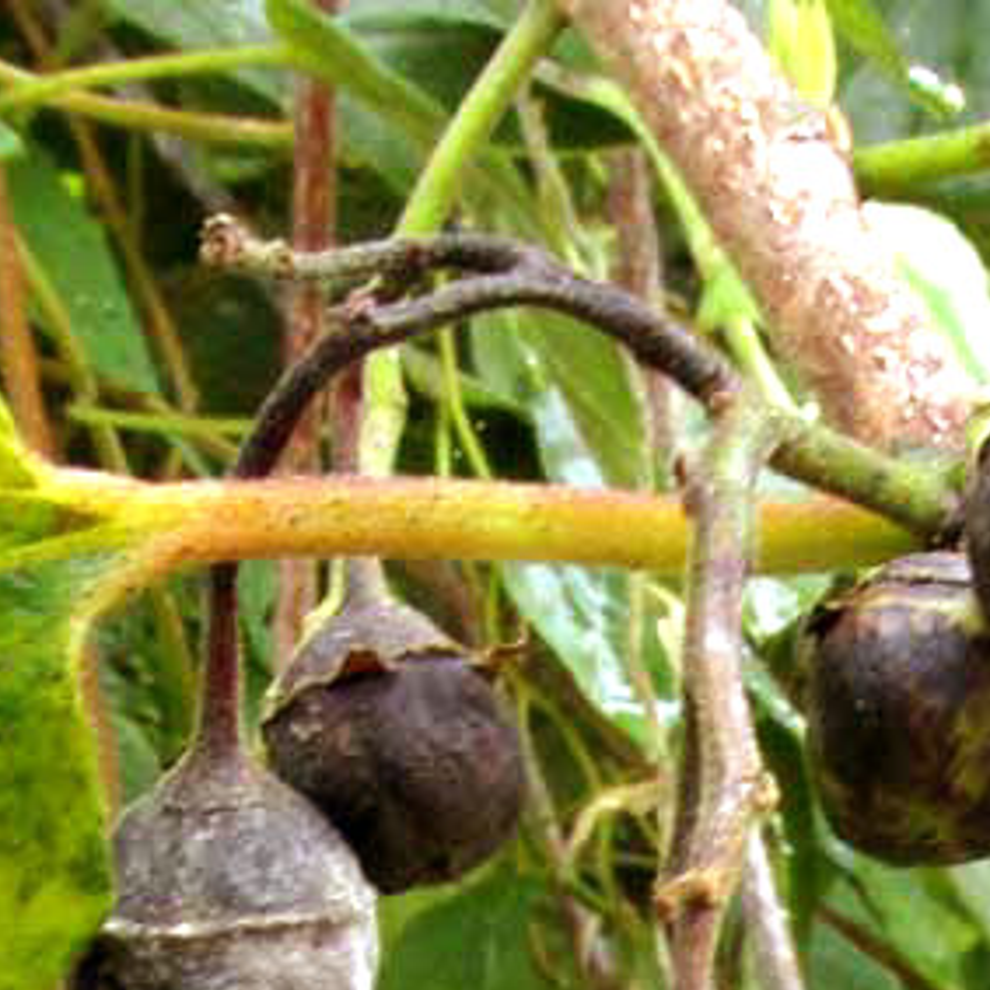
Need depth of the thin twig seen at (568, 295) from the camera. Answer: around 23.2 cm
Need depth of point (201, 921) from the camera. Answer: around 24.8 cm
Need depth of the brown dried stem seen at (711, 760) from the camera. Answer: around 21.2 cm
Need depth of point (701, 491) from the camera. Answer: around 22.1 cm
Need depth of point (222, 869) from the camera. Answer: around 24.8 cm
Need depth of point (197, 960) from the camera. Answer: around 24.7 cm
